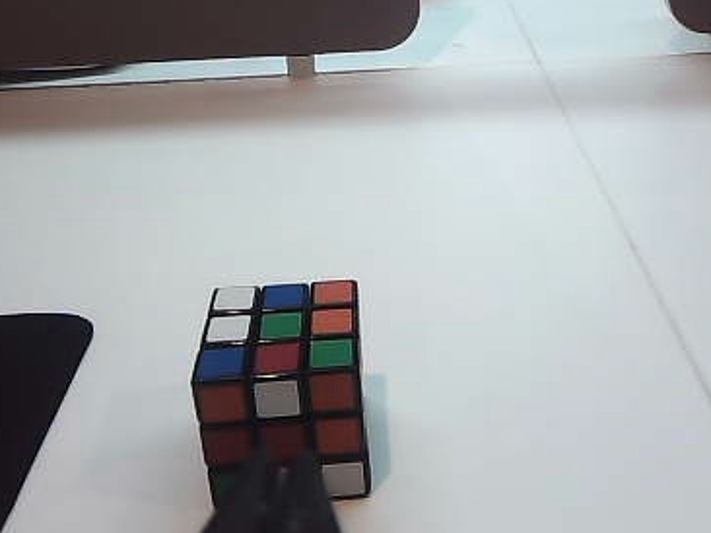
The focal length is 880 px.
**Determine if the end effector, advanced 20 centimetres along its pointing direction, would still be short of the cube located at x=284, y=388.**
No

**Is the gripper currently to the right of the cube located at x=284, y=388, so that it must move left?**
Yes

